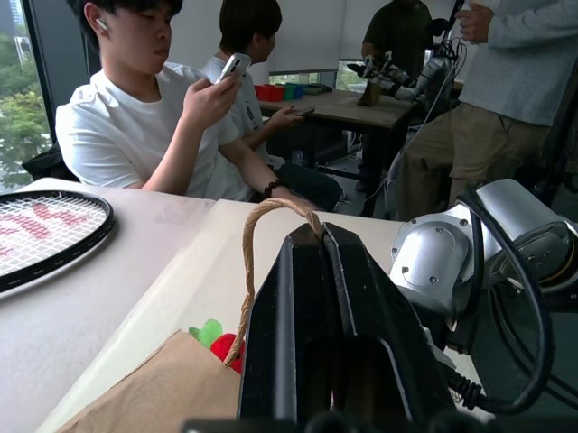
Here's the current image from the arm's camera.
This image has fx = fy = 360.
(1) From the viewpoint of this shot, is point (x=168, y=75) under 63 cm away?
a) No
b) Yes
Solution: a) No
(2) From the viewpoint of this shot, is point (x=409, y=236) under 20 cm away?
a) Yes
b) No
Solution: b) No
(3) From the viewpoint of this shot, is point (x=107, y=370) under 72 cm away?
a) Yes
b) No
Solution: a) Yes
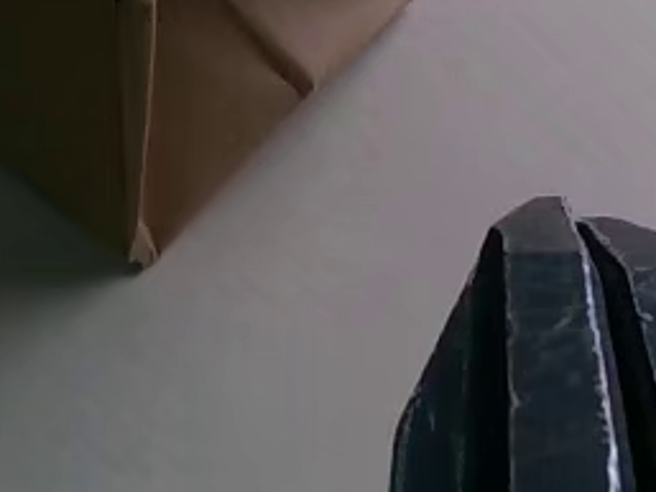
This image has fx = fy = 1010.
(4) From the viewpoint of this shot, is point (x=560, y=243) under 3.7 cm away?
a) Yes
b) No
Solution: b) No
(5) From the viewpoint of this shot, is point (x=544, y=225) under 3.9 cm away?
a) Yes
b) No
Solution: b) No
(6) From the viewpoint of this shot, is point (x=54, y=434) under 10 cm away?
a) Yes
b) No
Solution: b) No
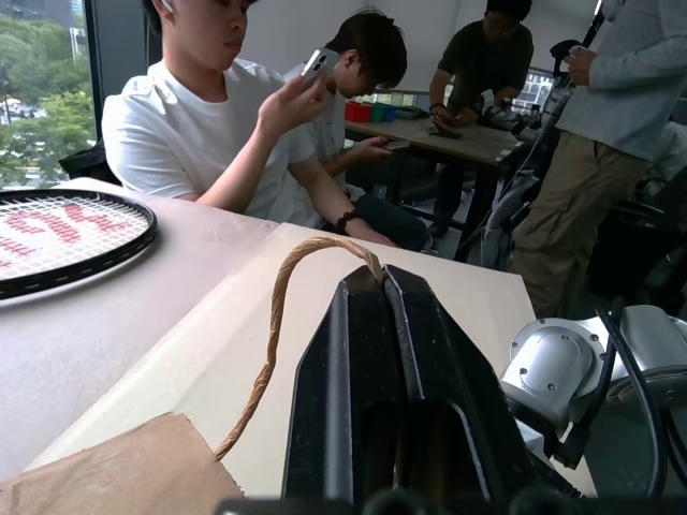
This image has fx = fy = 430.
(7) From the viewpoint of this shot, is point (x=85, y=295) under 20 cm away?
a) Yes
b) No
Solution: b) No
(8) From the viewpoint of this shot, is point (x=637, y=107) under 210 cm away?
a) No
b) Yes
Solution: b) Yes
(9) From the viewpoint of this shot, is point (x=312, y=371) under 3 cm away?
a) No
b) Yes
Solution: a) No
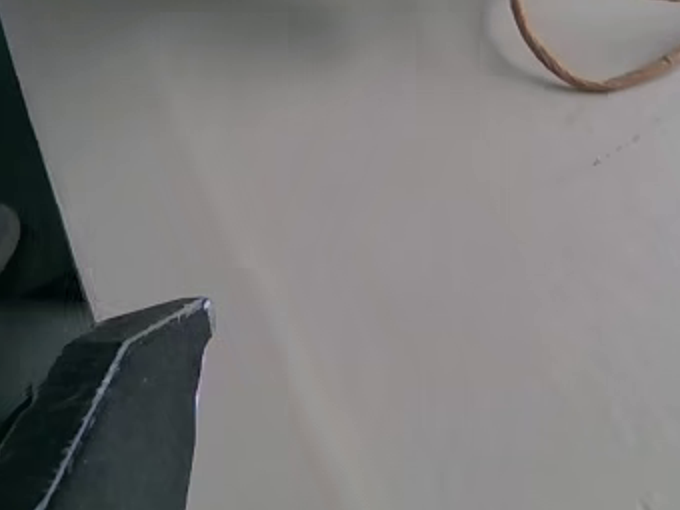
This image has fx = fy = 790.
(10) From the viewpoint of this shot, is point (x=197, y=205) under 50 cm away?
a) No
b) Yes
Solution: b) Yes
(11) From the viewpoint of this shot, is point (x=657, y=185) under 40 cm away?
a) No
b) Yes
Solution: b) Yes
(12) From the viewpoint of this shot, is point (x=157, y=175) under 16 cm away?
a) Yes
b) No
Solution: b) No
